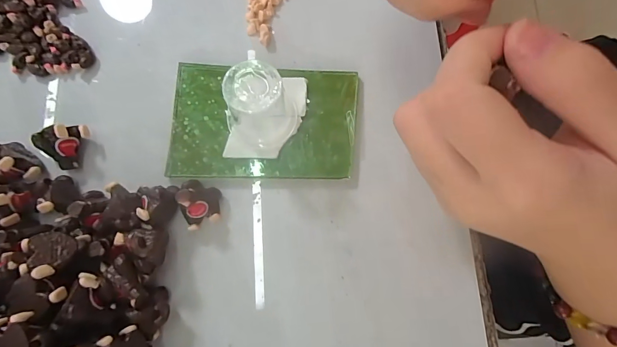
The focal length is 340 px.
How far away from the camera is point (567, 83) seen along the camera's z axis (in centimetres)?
10.7

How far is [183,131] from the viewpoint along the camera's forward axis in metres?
0.19

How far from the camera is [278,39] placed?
0.21 metres

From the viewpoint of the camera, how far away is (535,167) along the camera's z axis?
103 millimetres

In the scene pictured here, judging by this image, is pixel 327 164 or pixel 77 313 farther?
pixel 327 164

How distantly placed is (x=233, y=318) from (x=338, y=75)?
14.5 centimetres

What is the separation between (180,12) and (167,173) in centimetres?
10.5

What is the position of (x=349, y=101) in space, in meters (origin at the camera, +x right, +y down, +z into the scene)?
(0.024, -0.041, 0.197)

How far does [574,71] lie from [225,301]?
0.572ft

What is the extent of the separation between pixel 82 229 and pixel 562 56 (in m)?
0.21

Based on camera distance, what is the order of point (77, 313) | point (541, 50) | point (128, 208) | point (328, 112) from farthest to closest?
point (328, 112) > point (128, 208) > point (77, 313) > point (541, 50)

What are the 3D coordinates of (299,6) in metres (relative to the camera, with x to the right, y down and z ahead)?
(-0.006, -0.105, 0.216)

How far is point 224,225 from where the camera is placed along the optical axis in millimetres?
185

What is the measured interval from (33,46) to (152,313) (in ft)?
0.56

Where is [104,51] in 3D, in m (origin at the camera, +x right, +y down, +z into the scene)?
(-0.125, -0.075, 0.209)

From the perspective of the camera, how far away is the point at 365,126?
0.20m

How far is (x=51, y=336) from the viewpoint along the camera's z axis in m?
0.14

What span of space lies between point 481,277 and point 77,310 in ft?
0.64

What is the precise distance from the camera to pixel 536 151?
0.338 ft

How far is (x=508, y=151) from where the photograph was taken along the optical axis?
0.10 m

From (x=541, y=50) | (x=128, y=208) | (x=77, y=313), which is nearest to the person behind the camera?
(x=541, y=50)

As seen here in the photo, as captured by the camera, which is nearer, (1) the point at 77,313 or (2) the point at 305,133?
(1) the point at 77,313

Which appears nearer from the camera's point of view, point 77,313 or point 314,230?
point 77,313
